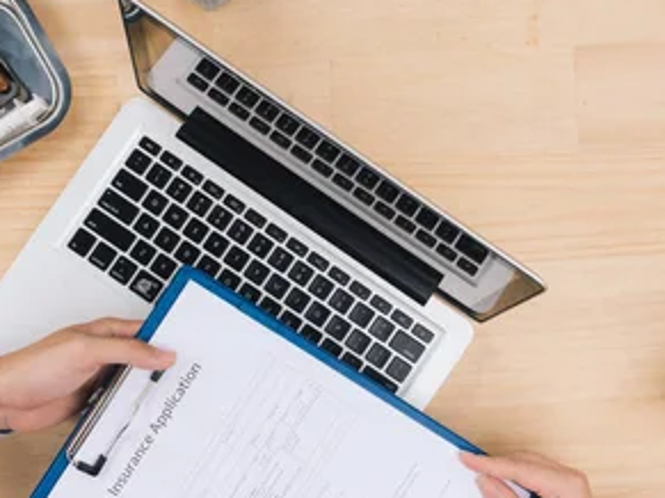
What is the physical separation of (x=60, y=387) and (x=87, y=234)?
0.13 meters

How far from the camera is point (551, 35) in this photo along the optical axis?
36.8 inches

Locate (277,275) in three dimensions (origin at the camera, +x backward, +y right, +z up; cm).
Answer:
(-89, -4, -2)

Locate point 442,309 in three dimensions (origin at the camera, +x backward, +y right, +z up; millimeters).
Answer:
(-907, 90, -49)

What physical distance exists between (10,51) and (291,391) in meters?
0.37

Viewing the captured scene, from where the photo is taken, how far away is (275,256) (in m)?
0.89

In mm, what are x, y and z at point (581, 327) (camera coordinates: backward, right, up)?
(-932, 211, -67)

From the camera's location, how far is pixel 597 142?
3.06 ft

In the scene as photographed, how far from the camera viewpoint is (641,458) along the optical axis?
3.05 ft

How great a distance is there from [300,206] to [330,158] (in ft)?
0.15

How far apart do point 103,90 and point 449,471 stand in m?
0.42

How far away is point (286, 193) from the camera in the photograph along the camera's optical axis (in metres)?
0.89

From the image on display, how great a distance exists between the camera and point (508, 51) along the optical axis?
0.94 metres

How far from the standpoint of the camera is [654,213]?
931 mm

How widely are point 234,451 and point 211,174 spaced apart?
0.22m

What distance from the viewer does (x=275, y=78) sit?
943 mm

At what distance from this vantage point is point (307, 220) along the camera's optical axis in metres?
0.89

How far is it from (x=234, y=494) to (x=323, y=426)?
9cm
